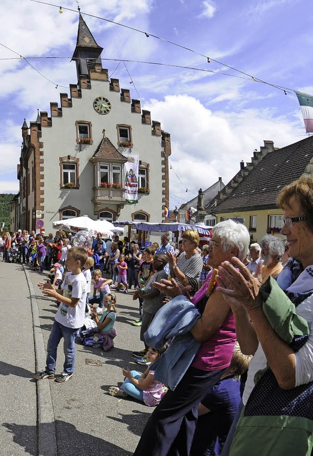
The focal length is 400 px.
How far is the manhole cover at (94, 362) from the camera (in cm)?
600.8
